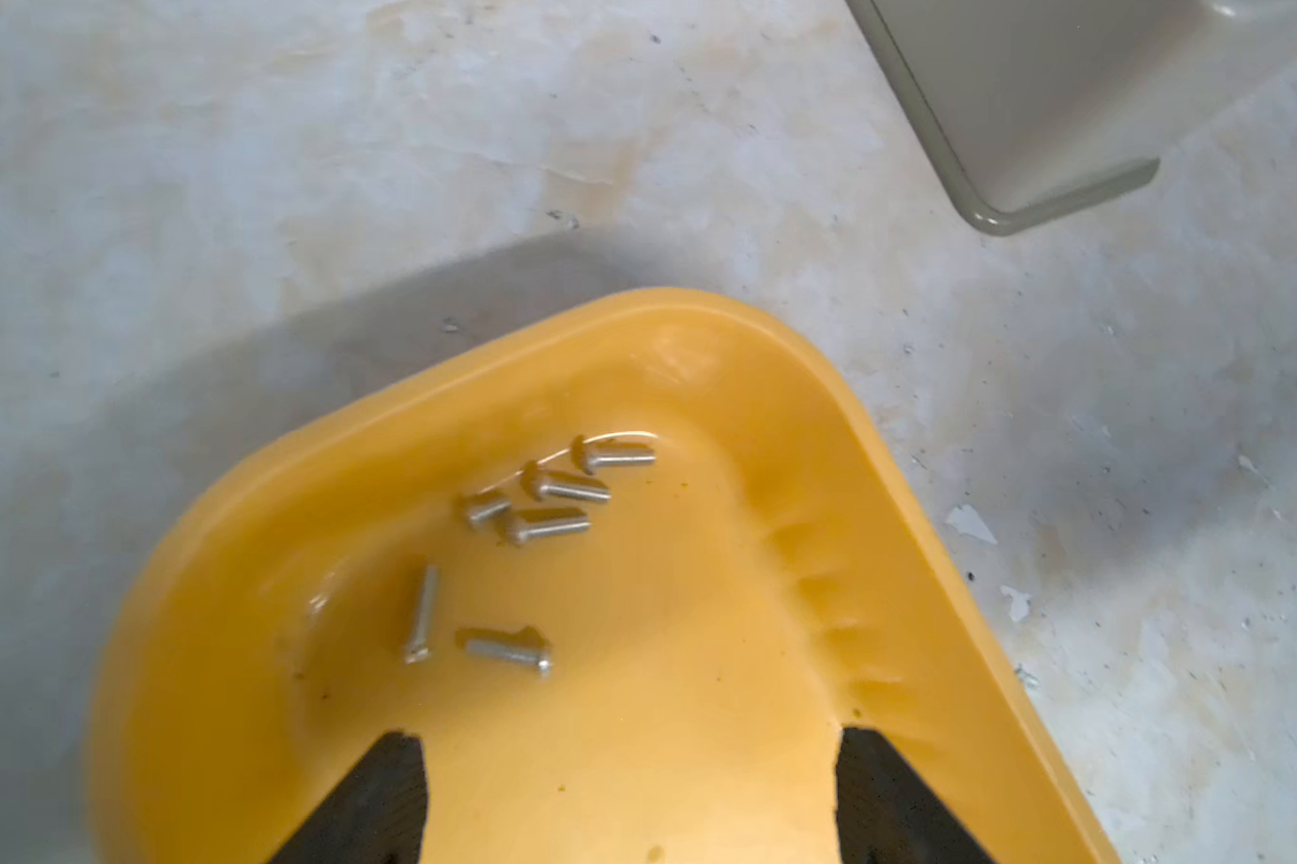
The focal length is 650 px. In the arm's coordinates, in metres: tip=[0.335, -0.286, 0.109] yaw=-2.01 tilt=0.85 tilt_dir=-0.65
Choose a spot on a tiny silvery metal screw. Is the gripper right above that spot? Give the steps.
Tiny silvery metal screw: pixel (535, 659)
Where the gripper would land: (577, 706)
Error right in the image ≈ -0.012 m
Error up in the image ≈ 0.012 m
Image right, in the arm's axes = (cos(yaw), sin(yaw)) = (cos(-2.01), sin(-2.01)) = (-0.425, -0.905)
Image up, in the arm's axes = (-sin(yaw), cos(yaw)) = (0.905, -0.425)
Move = error right · image right + error up · image up = -0.012 · (-0.425, -0.905) + 0.012 · (0.905, -0.425) = (0.016, 0.006) m
Goal = tip + move = (0.335, -0.286) + (0.016, 0.006) = (0.351, -0.280) m
Distance to move = √(0.016² + 0.006²) = 0.017 m
Lined up (within 0.02 m)? 0.017 < 0.02, so yes
